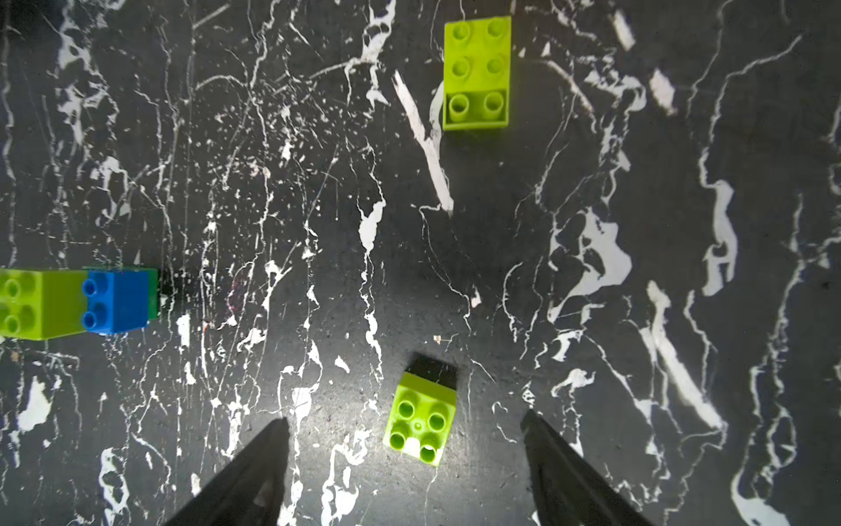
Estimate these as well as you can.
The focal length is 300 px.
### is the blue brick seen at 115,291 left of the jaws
yep

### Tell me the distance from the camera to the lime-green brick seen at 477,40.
about 14.3 cm

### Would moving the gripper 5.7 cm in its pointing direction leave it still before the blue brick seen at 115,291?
yep

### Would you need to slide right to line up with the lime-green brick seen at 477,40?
yep

